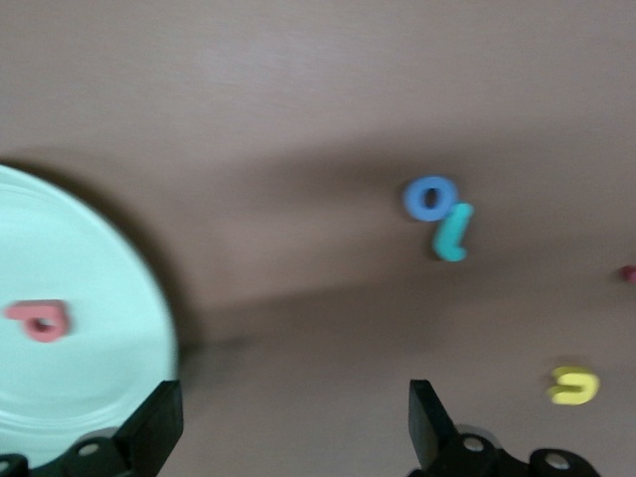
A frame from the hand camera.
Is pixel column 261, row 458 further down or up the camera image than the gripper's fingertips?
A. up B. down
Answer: B
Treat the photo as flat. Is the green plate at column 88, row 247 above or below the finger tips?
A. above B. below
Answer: A
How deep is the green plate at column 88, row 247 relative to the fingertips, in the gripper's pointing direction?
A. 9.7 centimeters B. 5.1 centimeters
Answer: B
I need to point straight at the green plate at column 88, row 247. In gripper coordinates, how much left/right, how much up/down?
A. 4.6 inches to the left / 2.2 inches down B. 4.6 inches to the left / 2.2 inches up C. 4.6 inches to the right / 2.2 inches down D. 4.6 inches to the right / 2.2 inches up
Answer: B
